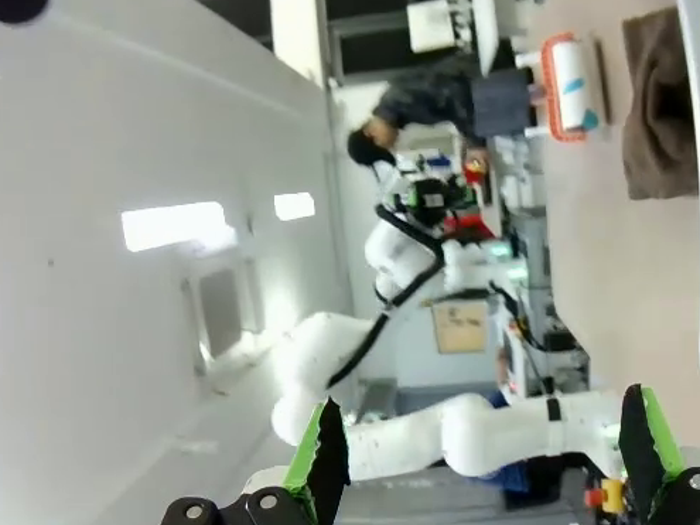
**Question:** camera to point x=132, y=111 distance pls
**Answer:** 8.0 feet from the camera.

**Question:** camera to point x=92, y=23 distance pls
**Answer:** 6.9 feet from the camera.

**Question:** camera to point x=139, y=480 distance pls
**Answer:** 7.2 feet from the camera.

**Question:** camera to point x=303, y=173 distance pls
**Answer:** 16.5 feet from the camera.

**Question:** camera to point x=225, y=357 distance pls
**Answer:** 10.5 feet from the camera.

**Question:** camera to point x=669, y=377 distance pls
**Answer:** 1.4 feet from the camera.

**Question:** Point x=123, y=190 — depth?
**Answer:** Close to 7.8 feet.

